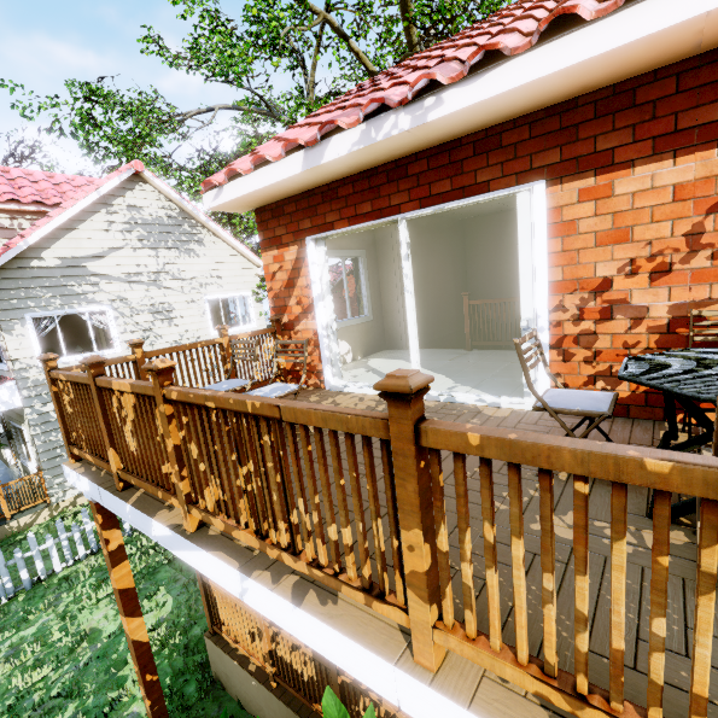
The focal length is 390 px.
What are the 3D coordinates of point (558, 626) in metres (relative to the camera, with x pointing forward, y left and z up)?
(1.51, -0.79, -1.06)

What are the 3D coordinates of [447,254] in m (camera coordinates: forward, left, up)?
(9.49, -2.17, 2.58)

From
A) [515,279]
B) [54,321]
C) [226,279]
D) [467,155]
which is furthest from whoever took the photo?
[226,279]

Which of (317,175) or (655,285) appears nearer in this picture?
(655,285)

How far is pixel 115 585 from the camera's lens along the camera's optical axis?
4.11m

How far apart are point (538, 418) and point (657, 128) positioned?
96.7 inches

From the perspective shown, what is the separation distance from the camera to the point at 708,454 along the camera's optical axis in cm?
171

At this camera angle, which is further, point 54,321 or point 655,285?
point 54,321

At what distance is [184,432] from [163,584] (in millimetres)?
6944

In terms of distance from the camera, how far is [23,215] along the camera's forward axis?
1026 centimetres

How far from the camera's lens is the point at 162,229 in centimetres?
1259

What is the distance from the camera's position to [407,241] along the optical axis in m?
4.37

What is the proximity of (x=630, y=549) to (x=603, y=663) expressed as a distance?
70cm

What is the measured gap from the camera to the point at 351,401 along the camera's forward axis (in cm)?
488

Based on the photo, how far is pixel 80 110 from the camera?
1726 centimetres

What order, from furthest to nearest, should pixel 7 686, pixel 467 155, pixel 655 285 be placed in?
pixel 7 686 → pixel 467 155 → pixel 655 285

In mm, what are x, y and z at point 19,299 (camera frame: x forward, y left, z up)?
(9893, 8600, 1498)

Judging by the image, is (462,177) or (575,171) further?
(462,177)

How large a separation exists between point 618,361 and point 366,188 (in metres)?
3.19

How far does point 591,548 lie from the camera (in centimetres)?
190

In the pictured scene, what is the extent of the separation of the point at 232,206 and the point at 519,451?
5533mm

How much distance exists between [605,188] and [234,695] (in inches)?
282

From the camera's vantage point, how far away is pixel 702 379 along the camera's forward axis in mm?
1935
